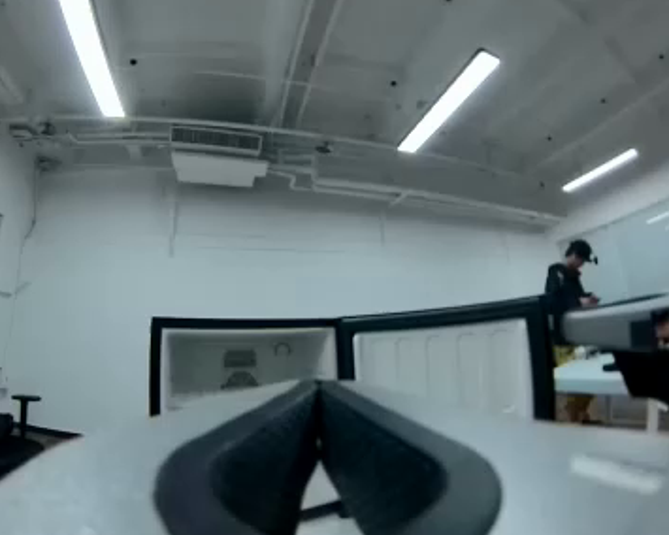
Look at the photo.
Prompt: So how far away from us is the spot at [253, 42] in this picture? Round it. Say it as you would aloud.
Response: One hundred eighty-five centimetres.

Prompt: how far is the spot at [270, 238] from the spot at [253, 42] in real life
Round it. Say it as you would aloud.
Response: Two hundred centimetres.

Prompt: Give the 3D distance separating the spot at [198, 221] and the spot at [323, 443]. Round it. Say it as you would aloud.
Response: Three hundred twenty-two centimetres.

